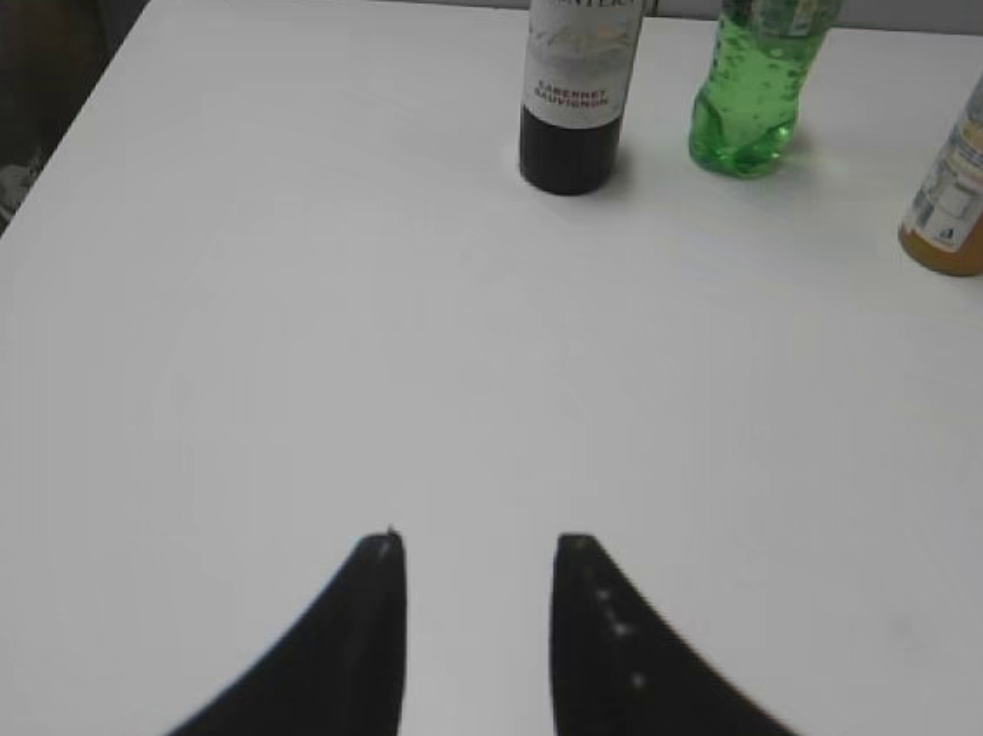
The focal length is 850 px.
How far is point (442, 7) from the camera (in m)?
0.686
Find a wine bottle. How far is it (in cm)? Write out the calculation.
Location: (585, 21)
Edge pixels: (525, 79), (627, 89)
Span in the image = √((627 − 525)² + (89 − 79)²) = 102 px
Real span ≈ 5.8 cm
Depth = focal length × real span / span in the image = 850 × 5.8 / 102 = 48.3 cm
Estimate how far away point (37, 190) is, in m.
0.541
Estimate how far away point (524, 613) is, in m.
0.356
